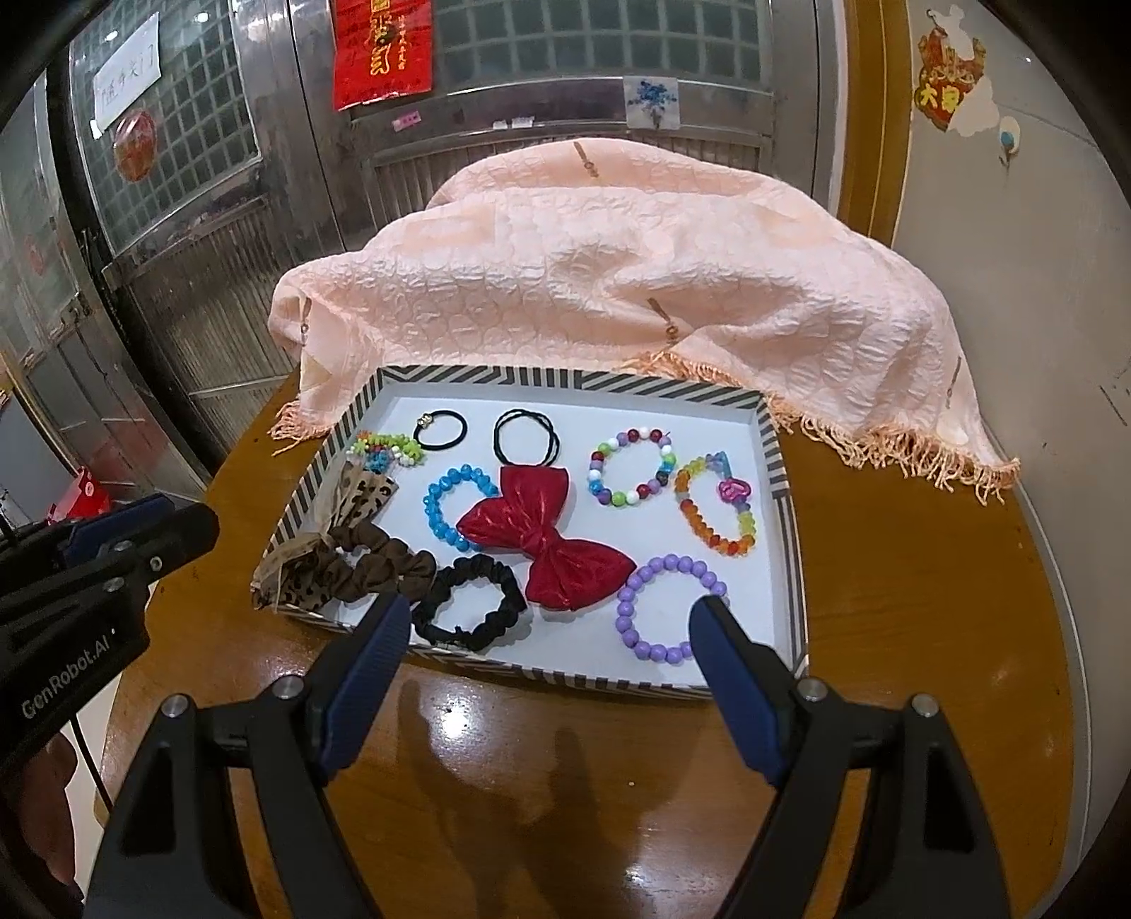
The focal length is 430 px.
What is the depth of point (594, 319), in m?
0.376
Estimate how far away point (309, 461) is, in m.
0.359
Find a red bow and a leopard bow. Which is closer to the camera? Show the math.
Red bow: at (552, 545), depth ≈ 25.6 cm
Leopard bow: at (361, 495), depth ≈ 29.5 cm
Depths: 25.6 < 29.5
Closer: red bow
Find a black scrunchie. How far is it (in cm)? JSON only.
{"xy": [439, 616], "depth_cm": 25.1}
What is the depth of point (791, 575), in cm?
21.9
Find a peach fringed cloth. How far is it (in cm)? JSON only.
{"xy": [601, 269], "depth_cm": 37.6}
